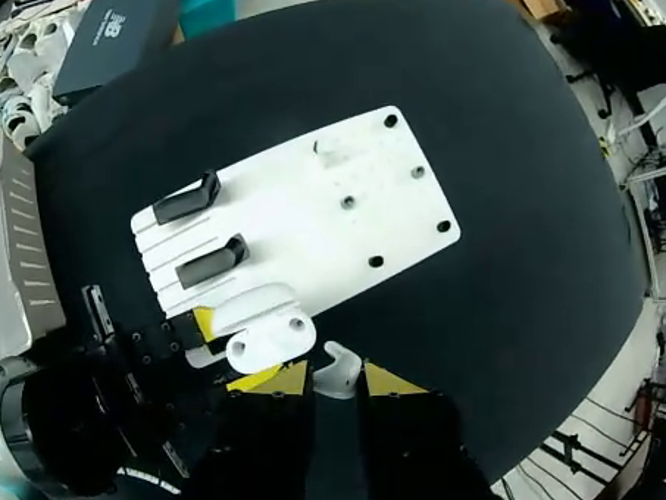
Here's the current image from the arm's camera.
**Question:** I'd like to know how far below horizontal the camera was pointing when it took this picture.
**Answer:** 81°

